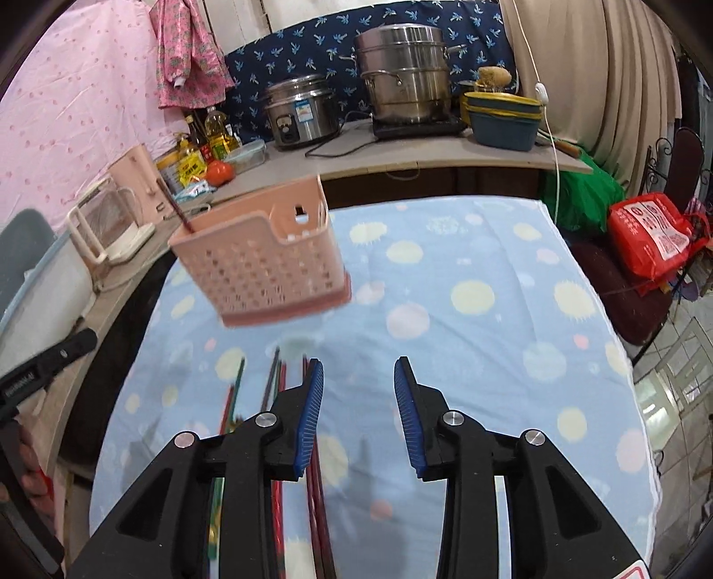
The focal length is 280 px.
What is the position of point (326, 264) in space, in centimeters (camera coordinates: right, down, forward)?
(-3.4, -3.8, 29.2)

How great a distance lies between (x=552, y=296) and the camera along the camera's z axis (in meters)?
0.27

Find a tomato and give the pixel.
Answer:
[219, 173]

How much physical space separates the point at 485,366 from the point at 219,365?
0.993ft

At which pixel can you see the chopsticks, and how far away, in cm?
(269, 384), 27.3 cm

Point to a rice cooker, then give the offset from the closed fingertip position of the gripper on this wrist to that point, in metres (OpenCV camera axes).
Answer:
[303,112], offset (-0.178, -0.643, 0.603)

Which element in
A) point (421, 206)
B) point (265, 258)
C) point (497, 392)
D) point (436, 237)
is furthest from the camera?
point (421, 206)

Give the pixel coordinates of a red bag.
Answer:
(651, 236)

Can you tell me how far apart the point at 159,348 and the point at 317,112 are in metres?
0.82

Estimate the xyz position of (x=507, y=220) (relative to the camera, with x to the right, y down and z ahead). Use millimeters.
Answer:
(242, -128, 390)

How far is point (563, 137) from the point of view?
715mm

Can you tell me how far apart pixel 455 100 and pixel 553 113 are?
39.7 centimetres

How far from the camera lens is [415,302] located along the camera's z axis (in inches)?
12.25

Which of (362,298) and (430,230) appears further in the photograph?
(430,230)

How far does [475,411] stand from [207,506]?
217mm

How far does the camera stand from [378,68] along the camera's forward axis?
22.23 inches

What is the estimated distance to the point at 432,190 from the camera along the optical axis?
0.71 metres

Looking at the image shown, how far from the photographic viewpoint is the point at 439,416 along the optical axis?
79 mm

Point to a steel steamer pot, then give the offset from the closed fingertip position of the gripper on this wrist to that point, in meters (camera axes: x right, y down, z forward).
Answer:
(406, 76), offset (0.128, -0.638, 0.427)

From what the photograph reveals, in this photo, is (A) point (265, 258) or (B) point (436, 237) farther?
(B) point (436, 237)

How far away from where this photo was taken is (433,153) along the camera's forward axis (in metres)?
0.58

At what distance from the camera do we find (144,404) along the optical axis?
0.28m
